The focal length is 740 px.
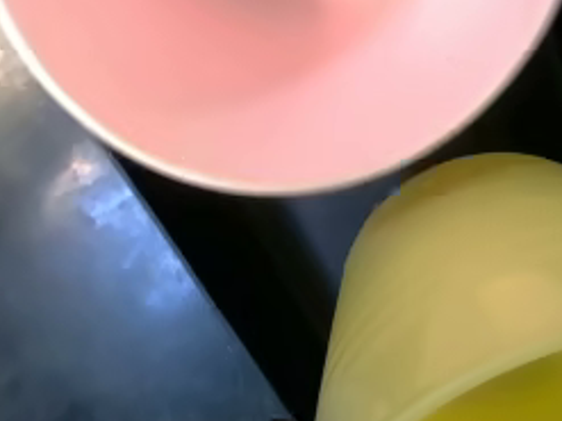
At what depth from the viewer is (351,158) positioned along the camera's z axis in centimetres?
10.4

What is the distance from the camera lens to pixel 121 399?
0.217 m

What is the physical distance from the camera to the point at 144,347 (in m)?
0.211

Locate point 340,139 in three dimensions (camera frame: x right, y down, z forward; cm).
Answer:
(0.9, -1.0, 10.9)

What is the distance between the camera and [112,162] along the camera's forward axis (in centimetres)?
19.1

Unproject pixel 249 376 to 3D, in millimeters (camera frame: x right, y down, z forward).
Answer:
(-9, 49, 217)

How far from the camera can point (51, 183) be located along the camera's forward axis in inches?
7.59

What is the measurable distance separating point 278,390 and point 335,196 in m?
0.063

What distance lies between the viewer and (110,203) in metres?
0.196

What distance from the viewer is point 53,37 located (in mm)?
101

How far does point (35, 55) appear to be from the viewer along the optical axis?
0.314 ft

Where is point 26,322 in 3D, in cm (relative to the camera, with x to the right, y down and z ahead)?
(-7.2, 3.2, 20.6)

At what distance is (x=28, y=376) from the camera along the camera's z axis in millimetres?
212
